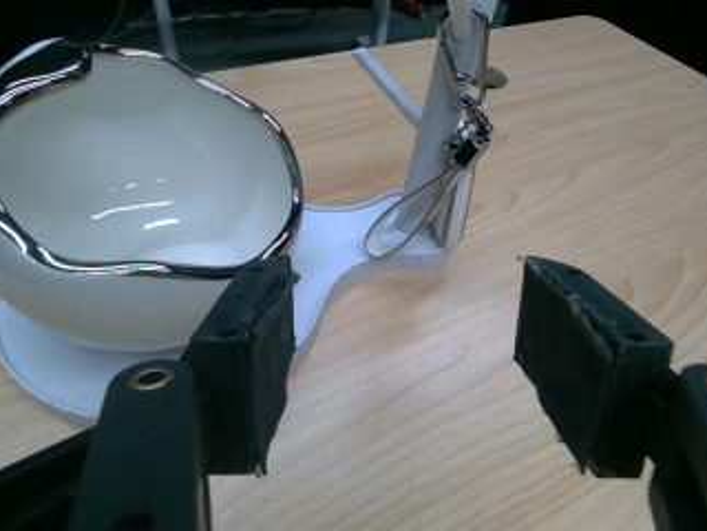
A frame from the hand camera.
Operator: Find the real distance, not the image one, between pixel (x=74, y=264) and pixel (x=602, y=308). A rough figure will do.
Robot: 16 cm
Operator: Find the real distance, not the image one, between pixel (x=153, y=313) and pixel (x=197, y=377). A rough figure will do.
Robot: 11 cm
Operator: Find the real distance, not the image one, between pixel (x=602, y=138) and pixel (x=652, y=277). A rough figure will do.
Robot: 16 cm
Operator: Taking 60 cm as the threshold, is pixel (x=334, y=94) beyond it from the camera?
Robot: No
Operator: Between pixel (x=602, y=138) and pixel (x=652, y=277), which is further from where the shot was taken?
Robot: Pixel (x=602, y=138)
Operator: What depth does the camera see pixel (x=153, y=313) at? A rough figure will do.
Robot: 18 cm
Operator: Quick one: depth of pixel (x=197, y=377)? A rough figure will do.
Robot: 7 cm
